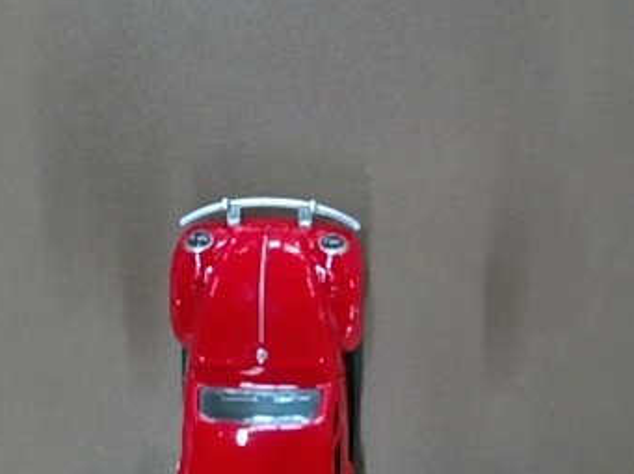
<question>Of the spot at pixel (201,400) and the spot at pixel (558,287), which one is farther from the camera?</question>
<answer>For the spot at pixel (558,287) versus the spot at pixel (201,400), the deeper object is the spot at pixel (558,287).</answer>
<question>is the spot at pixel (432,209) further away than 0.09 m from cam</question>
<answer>yes</answer>
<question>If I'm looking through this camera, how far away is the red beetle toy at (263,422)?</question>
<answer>The red beetle toy at (263,422) has a depth from the camera of 0.156 m.</answer>
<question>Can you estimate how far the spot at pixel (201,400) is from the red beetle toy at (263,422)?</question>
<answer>The actual distance between the red beetle toy at (263,422) and the spot at pixel (201,400) is close to 0.014 m.</answer>
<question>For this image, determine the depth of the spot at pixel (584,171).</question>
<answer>The distance from the camera to the spot at pixel (584,171) comes out to 0.178 m.</answer>
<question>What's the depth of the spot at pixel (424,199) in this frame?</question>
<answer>From the lens, the spot at pixel (424,199) is about 0.180 m away.</answer>
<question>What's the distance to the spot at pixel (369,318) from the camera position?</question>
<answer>The camera sees the spot at pixel (369,318) at a depth of 0.184 m.</answer>
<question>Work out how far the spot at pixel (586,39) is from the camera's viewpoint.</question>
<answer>From where the picture was taken, the spot at pixel (586,39) is about 0.174 m away.</answer>
